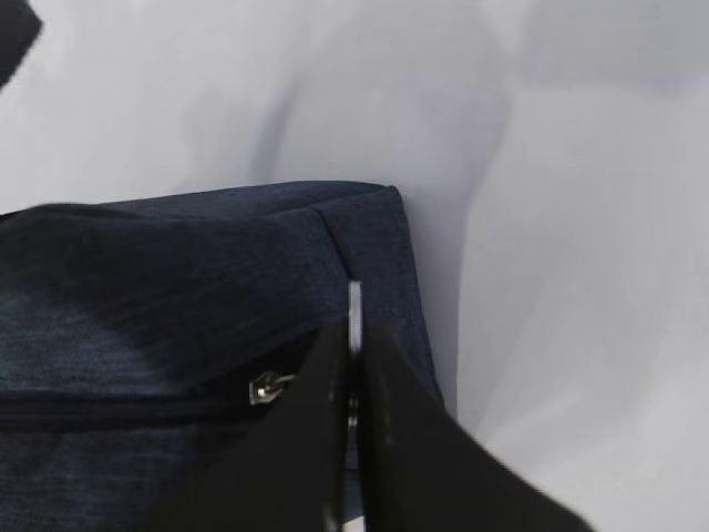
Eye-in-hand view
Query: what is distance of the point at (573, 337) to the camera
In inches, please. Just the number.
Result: 9.1
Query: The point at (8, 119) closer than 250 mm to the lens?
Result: No
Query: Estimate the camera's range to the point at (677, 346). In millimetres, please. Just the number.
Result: 211
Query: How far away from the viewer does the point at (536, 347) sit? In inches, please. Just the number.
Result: 9.4
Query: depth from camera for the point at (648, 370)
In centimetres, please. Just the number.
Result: 21.6
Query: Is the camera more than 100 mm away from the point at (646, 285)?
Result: Yes
